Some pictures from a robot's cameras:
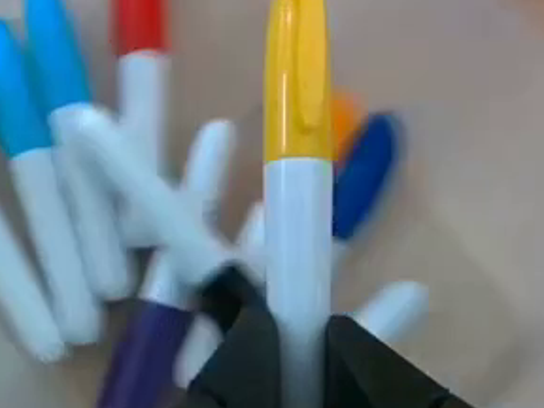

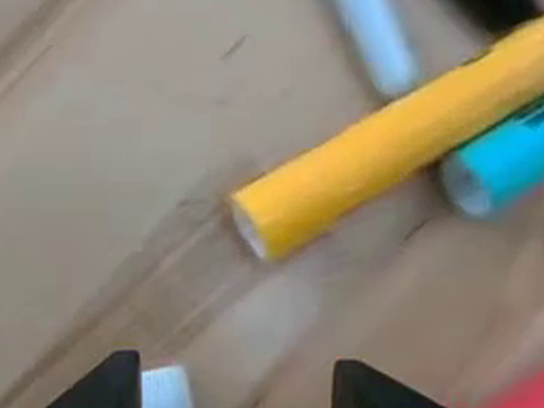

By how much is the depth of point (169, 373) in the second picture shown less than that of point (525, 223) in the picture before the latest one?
1.0 inches
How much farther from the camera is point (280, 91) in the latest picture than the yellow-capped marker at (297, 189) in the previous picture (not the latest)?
2.7 inches
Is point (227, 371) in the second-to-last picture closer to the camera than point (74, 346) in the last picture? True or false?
true
